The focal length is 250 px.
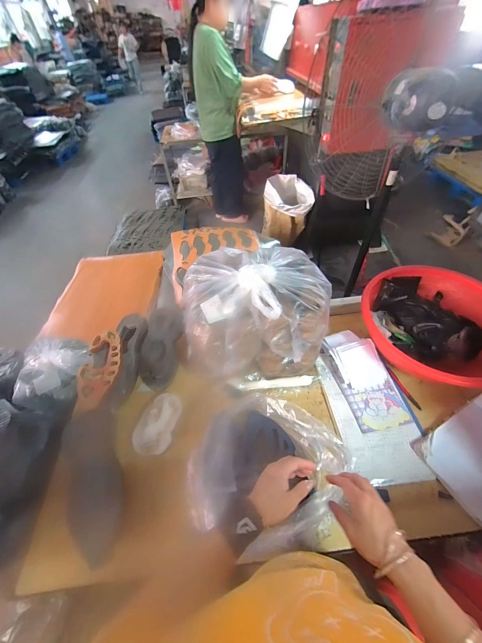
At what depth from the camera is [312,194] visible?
1.947m

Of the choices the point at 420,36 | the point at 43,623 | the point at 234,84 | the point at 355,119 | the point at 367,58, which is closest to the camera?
the point at 43,623

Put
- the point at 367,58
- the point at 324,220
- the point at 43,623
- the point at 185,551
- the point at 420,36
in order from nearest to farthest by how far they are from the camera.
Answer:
the point at 185,551 → the point at 43,623 → the point at 420,36 → the point at 367,58 → the point at 324,220

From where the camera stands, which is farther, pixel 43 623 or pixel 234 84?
pixel 234 84

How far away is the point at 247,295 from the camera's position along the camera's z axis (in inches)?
23.17

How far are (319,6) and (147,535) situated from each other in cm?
308.7

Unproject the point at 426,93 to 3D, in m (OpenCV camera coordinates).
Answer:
(0.543, -0.670, 0.721)

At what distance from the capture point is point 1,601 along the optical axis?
1.745 ft

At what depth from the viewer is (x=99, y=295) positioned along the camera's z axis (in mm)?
1612

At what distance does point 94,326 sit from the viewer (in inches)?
55.33

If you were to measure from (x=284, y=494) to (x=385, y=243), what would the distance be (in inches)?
99.75

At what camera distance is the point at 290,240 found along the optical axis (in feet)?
7.703

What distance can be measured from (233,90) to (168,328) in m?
1.991

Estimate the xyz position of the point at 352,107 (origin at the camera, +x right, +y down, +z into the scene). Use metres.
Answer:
(0.559, -1.073, 1.232)

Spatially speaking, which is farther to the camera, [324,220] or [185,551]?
[324,220]

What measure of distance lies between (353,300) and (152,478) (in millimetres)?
863

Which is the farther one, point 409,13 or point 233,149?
point 233,149

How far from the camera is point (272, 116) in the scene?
5.731ft

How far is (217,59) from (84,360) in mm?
2203

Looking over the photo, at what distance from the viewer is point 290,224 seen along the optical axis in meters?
2.212

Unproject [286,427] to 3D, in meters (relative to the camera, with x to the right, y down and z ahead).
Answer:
(0.115, 0.268, 0.619)

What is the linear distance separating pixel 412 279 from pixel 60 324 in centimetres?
176.3

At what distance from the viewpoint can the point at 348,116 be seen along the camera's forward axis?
1265 millimetres
